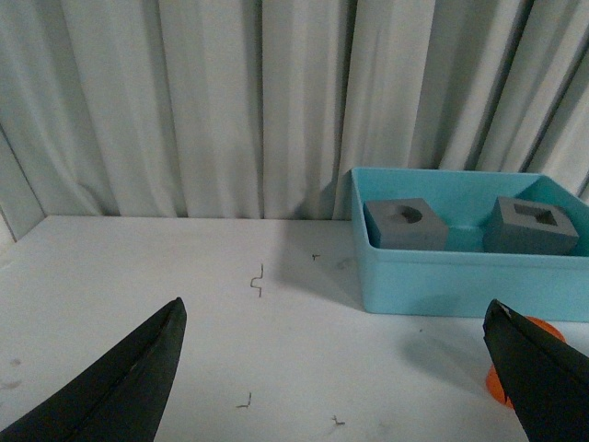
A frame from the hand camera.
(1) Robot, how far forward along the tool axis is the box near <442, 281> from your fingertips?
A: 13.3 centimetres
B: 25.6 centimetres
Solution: B
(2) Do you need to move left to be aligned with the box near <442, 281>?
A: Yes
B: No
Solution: B
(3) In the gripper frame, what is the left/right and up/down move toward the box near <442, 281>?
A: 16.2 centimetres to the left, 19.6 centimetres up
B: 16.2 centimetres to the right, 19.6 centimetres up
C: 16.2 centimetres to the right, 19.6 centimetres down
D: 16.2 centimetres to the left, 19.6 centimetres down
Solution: C
